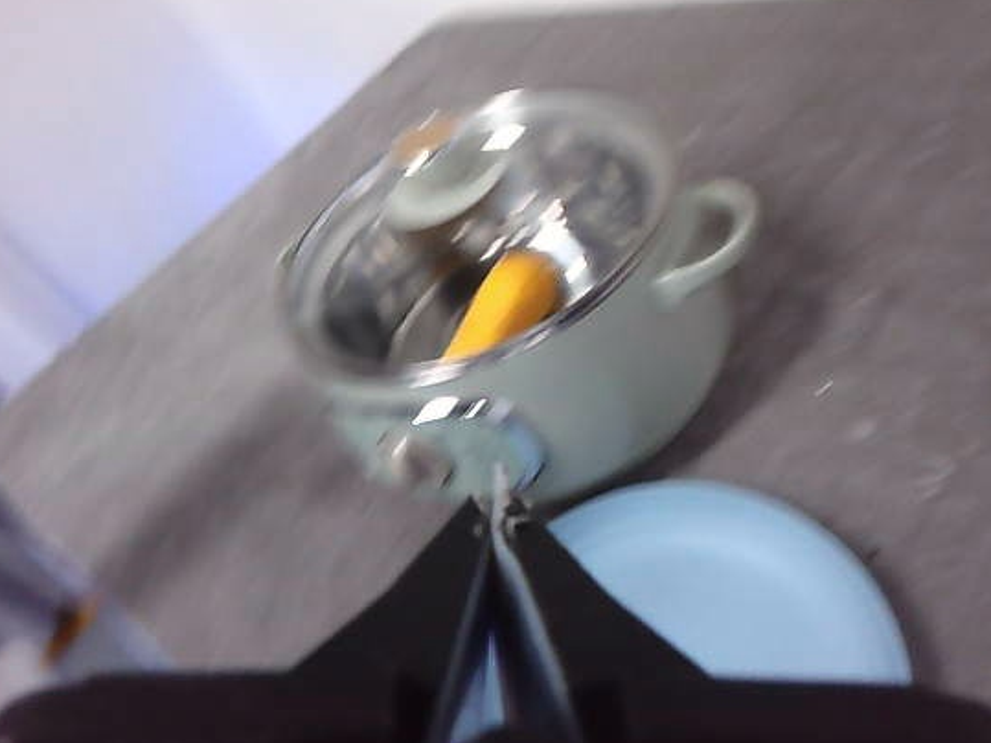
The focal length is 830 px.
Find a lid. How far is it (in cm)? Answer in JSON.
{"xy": [556, 173], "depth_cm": 52.4}
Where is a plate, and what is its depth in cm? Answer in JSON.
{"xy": [743, 582], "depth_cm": 40.3}
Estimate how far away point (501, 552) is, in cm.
11.0
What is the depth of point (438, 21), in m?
1.119
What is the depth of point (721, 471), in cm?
45.5
